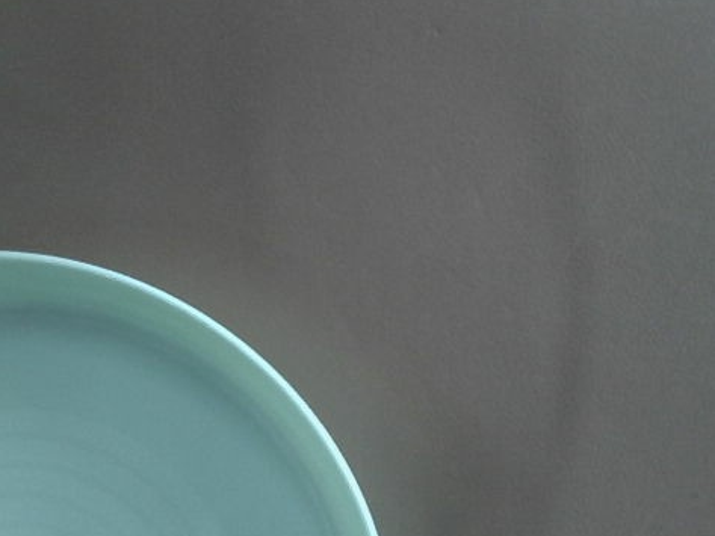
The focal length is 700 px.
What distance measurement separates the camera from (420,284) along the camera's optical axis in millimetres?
165

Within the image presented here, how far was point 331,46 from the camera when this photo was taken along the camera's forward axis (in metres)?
0.170

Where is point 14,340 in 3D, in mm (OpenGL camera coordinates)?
(-85, -18, -171)

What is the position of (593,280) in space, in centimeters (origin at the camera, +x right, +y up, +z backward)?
(5.4, -0.3, -16.1)

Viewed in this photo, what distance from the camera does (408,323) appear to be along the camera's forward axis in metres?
0.164

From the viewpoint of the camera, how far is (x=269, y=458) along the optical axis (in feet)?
0.539

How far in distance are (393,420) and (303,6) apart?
0.101m

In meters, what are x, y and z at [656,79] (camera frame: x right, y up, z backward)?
(0.068, 0.043, -0.163)

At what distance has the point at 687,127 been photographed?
0.532ft

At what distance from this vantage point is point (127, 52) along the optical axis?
0.574 feet

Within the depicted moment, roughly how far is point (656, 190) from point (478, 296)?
46 mm

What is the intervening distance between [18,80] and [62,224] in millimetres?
38

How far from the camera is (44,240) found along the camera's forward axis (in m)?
0.174

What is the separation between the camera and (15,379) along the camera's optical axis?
0.559ft

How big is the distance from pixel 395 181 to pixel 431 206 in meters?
0.010

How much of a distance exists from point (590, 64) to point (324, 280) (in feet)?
0.258

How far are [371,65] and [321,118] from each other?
17 mm

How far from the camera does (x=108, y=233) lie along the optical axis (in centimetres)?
17.3
